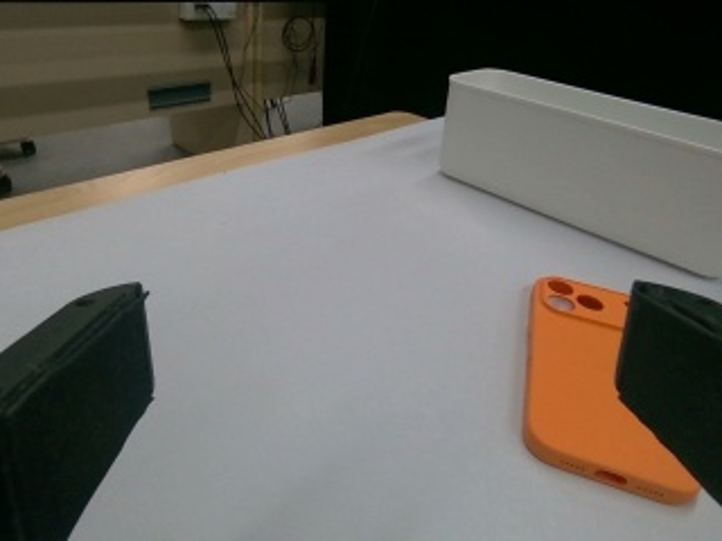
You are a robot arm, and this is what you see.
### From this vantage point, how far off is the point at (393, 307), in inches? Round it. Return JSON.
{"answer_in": 12}

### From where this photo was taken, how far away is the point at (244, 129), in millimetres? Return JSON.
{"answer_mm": 1720}

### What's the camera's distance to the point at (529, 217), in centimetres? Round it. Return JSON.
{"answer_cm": 45}

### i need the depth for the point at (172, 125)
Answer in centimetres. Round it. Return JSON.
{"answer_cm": 206}

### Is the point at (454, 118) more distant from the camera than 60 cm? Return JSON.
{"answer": false}

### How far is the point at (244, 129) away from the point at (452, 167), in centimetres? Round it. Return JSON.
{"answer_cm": 139}

